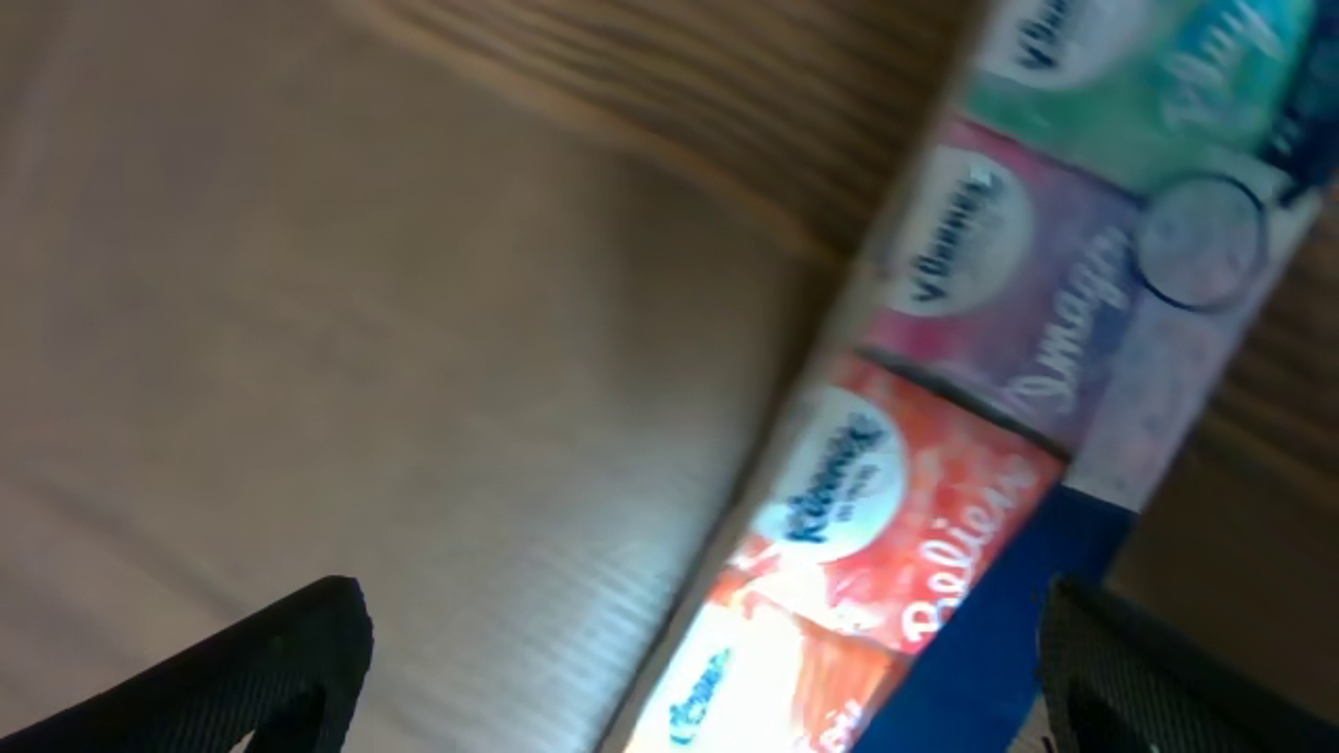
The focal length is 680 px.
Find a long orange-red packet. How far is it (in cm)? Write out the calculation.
Pixel: (909, 488)
Edge pixels: (839, 629), (951, 402)
Span in pixels = √((951 − 839)² + (629 − 402)²) = 253 px
True span ≈ 5.3 cm
Distance = focal length × true span / span in pixels = 680 × 5.3 / 253 = 14.2 cm
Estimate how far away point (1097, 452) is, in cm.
13.6
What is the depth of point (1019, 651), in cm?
13.9
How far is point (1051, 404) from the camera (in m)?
0.136
